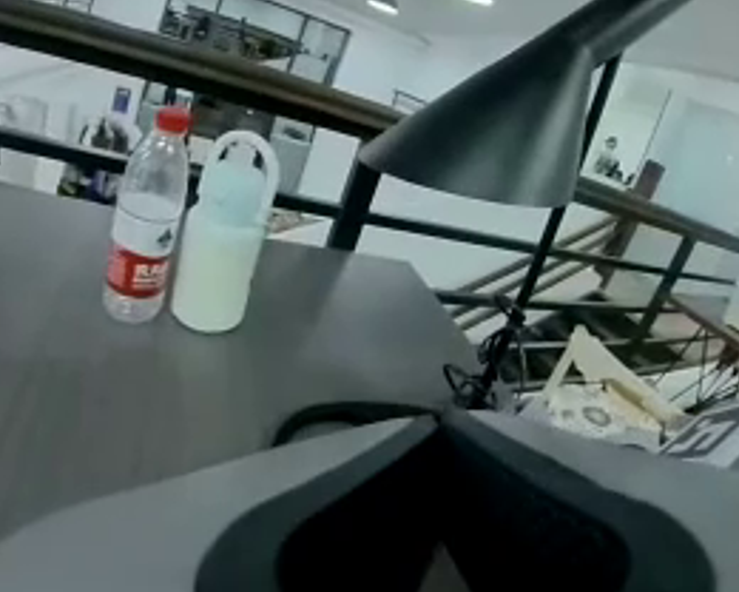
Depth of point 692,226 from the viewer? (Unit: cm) 131 cm
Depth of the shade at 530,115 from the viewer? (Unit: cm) 23 cm
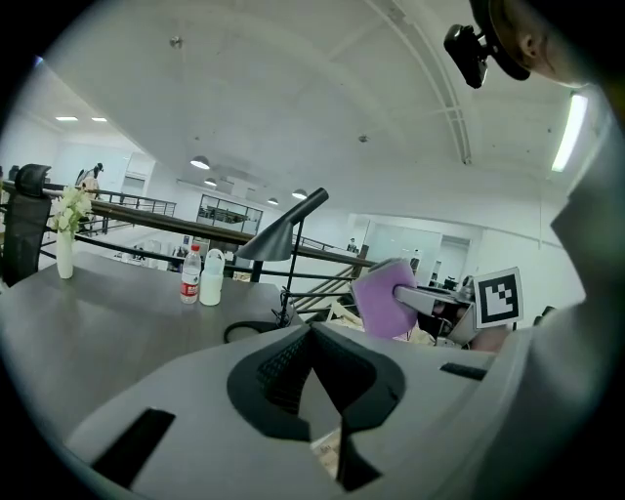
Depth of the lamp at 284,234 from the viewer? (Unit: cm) 38 cm
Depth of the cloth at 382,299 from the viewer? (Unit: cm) 23 cm
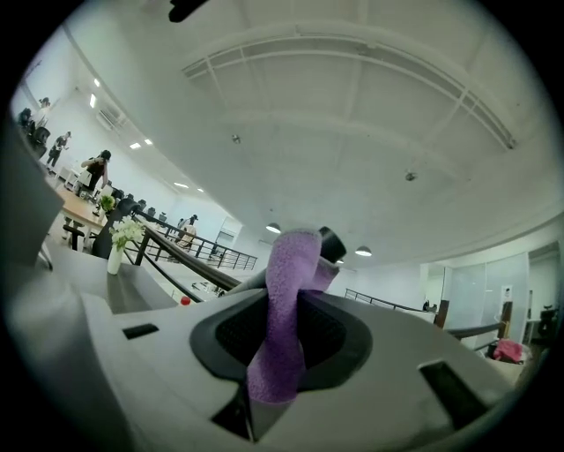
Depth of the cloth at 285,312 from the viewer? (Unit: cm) 9 cm
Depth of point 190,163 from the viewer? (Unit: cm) 247 cm
